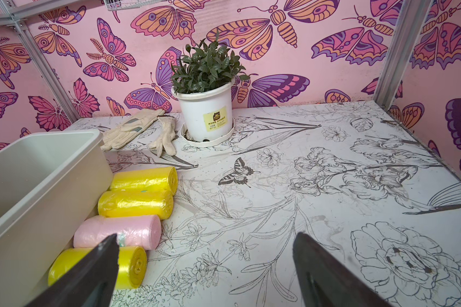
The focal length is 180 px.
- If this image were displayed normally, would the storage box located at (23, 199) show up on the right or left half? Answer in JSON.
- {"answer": "left"}
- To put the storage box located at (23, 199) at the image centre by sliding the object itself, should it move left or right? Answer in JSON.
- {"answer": "right"}
